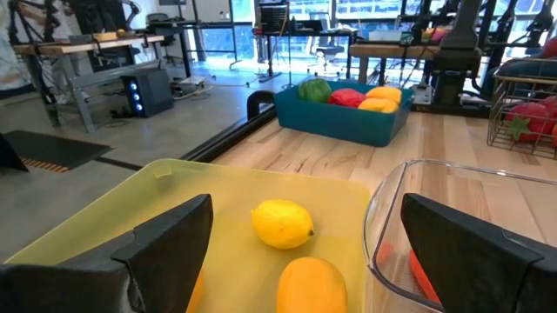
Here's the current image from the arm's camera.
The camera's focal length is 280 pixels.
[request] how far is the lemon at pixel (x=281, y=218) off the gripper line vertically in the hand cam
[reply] 9.3 centimetres down relative to the gripper axis.
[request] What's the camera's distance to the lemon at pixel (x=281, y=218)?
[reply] Looks like 27.5 centimetres.
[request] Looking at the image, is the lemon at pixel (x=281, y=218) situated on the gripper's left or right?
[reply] The lemon at pixel (x=281, y=218)? left.
